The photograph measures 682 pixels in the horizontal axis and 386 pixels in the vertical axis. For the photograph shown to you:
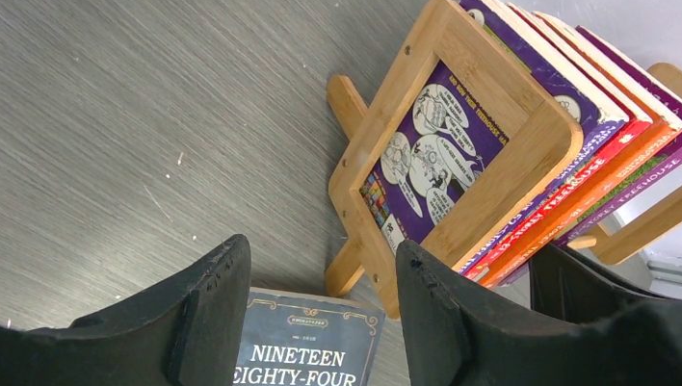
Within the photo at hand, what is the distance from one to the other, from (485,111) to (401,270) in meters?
0.164

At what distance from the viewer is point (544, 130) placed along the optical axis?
222 millimetres

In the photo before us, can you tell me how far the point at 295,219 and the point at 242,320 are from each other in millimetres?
266

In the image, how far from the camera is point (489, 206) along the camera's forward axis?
0.254 meters

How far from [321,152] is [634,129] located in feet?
0.836

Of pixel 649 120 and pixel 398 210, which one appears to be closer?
pixel 649 120

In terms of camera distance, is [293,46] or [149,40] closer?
[149,40]

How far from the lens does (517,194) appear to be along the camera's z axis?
9.34 inches

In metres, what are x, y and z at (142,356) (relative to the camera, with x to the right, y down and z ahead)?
(-0.031, 0.025, 0.063)

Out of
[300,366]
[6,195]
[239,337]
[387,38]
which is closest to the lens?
[239,337]

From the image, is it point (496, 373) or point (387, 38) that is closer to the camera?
point (496, 373)

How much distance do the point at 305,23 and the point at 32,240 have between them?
0.946 ft

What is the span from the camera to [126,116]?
0.314 metres

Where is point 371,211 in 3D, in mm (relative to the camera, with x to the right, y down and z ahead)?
(27, 16, 376)

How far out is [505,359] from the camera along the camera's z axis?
0.190 feet

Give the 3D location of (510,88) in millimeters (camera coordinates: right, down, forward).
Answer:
(95, -59, 238)

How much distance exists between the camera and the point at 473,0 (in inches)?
10.77

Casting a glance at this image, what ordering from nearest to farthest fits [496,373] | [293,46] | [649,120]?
[496,373], [649,120], [293,46]

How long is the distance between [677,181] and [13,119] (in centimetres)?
80.7

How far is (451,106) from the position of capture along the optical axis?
291mm

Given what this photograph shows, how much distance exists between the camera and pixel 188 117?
0.338m

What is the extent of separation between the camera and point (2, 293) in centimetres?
27.7
